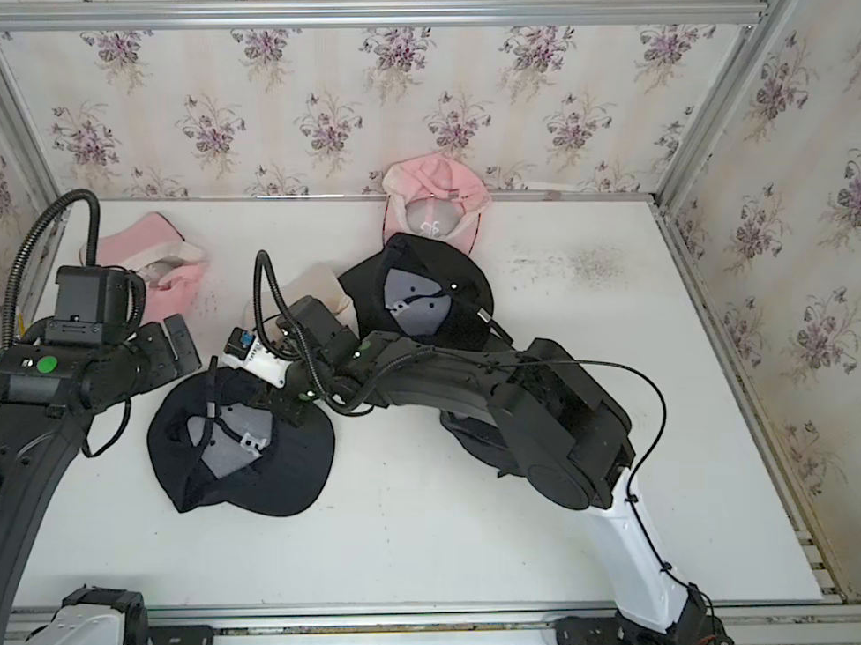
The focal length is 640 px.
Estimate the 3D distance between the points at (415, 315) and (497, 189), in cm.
38.7
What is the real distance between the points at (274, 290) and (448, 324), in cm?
39.7
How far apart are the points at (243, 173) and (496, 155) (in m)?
0.487
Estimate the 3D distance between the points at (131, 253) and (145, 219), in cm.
7.3
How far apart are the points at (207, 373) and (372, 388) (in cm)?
30.8
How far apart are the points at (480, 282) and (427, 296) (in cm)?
9.6
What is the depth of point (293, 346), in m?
0.782
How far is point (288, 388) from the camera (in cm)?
84.3
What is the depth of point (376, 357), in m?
0.719
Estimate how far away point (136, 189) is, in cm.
125.8
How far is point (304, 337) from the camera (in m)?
0.760
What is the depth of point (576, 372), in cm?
57.9
